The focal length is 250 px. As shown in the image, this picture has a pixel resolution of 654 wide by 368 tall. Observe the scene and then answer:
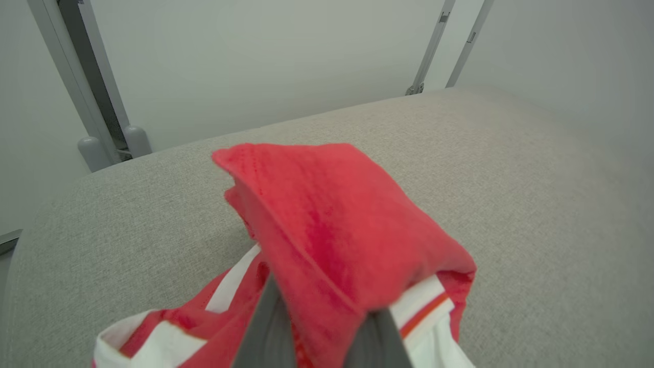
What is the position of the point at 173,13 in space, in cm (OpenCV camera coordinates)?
(-27.4, -30.9, 44.0)

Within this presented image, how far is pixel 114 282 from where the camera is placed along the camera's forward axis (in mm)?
179

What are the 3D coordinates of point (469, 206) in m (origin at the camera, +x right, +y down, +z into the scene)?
(0.165, 0.026, 0.279)

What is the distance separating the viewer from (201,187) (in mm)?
255

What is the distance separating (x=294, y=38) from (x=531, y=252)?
0.632 m

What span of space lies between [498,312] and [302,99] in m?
0.697

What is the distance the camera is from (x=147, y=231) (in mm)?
212

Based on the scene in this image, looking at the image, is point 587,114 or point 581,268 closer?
point 581,268

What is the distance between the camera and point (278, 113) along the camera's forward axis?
2.406 ft

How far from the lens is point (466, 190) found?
0.300 meters

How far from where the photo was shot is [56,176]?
0.470 m

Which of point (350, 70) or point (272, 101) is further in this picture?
point (350, 70)

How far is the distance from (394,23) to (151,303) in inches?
36.07

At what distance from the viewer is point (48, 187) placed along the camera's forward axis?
18.52 inches

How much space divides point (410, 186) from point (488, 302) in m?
0.136

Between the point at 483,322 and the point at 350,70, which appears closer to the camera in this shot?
the point at 483,322

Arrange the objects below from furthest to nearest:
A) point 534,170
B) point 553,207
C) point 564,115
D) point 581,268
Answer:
1. point 564,115
2. point 534,170
3. point 553,207
4. point 581,268

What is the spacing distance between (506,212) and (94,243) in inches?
16.16

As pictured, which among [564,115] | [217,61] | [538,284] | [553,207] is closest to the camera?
[538,284]

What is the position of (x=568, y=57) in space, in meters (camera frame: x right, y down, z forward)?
(0.676, -0.348, 0.648)

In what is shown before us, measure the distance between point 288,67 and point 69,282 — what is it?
61.8 centimetres

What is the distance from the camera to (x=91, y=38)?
39.1cm

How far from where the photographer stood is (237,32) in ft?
1.726
